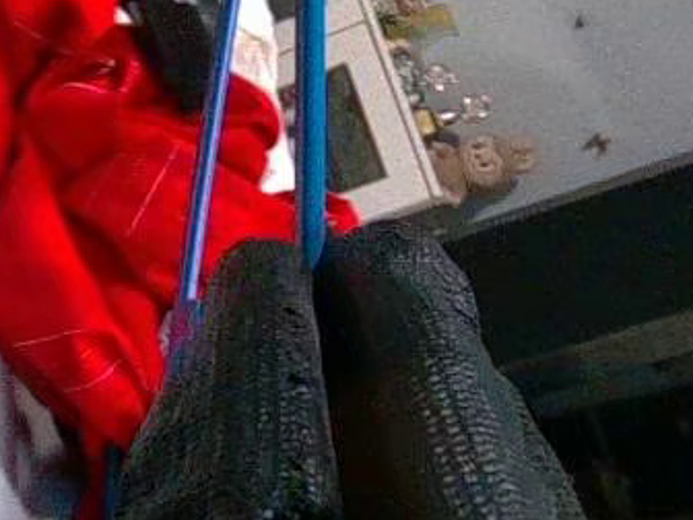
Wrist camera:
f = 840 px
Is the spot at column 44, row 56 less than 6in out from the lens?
Nope
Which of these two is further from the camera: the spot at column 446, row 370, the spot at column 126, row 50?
The spot at column 126, row 50
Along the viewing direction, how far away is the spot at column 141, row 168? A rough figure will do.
Approx. 10in
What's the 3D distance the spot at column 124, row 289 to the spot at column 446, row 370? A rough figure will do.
Approx. 7in
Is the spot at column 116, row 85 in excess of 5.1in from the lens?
Yep
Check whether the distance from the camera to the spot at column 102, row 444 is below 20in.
Yep
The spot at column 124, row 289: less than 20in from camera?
Yep
